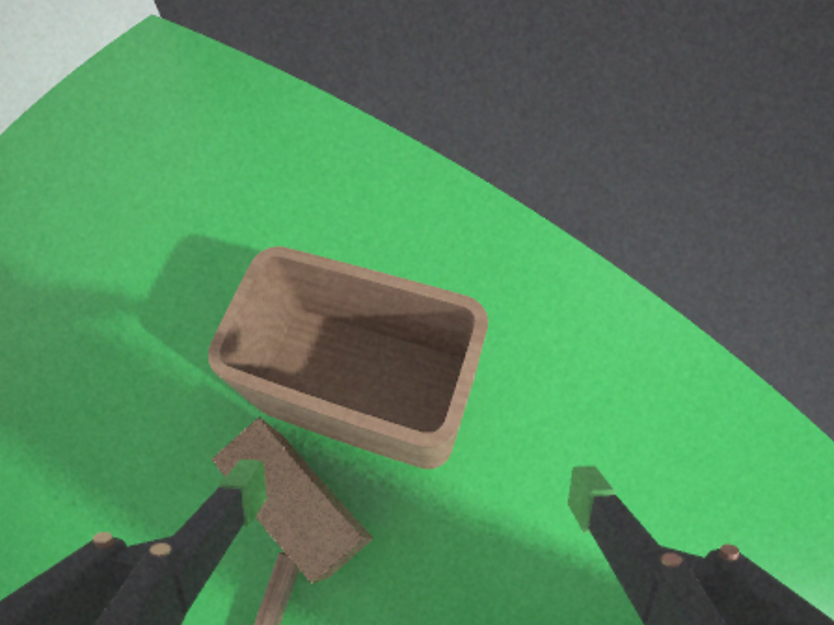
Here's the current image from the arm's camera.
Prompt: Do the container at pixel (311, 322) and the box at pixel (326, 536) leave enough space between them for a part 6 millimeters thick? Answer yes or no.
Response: yes

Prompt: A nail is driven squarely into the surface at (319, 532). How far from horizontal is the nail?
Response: 90 deg

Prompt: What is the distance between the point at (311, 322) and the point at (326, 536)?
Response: 166 millimeters

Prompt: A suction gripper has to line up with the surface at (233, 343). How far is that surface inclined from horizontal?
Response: 89 deg

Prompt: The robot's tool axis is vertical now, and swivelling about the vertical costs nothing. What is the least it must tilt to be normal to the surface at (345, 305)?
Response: 90 deg

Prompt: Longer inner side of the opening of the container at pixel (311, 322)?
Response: 138 millimeters

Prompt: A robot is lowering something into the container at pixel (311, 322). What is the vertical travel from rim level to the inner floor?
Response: 81 millimeters

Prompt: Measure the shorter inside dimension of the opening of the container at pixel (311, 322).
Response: 77 millimeters

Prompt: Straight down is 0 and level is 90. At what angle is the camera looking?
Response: 26 deg

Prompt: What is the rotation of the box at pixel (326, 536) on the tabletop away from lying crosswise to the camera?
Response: 46 deg

